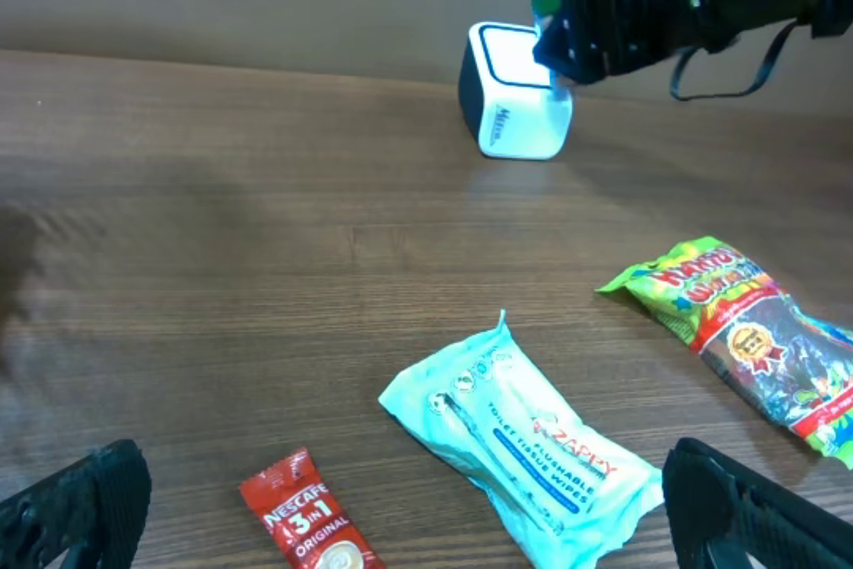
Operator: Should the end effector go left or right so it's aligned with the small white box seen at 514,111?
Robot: That's right.
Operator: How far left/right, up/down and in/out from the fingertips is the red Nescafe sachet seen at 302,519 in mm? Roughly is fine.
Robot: Move 45 mm left, 110 mm down and 78 mm forward.
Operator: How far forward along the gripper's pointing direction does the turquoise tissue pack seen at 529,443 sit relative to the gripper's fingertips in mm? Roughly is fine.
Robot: Approximately 114 mm.
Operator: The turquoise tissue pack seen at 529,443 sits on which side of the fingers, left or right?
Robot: Right, that's it.
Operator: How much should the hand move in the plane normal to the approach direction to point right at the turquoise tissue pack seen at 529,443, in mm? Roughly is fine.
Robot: In the gripper's frame, pointing the fingers straight at the turquoise tissue pack seen at 529,443 calls for a shift of 56 mm right and 101 mm down.
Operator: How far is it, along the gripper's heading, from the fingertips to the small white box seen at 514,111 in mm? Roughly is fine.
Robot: About 416 mm along the axis.
